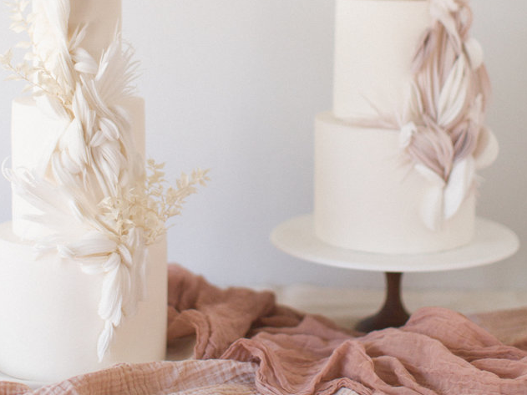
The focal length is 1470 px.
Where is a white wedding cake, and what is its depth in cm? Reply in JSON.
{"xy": [78, 191], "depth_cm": 166.4}
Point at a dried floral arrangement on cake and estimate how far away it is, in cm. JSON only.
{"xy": [90, 154], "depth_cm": 166.5}
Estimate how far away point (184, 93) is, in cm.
212.6
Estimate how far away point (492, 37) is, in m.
2.121
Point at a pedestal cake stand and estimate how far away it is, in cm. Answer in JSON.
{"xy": [395, 265], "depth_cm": 179.8}
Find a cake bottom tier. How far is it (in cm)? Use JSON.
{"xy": [65, 311], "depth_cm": 165.6}
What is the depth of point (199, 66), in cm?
212.3
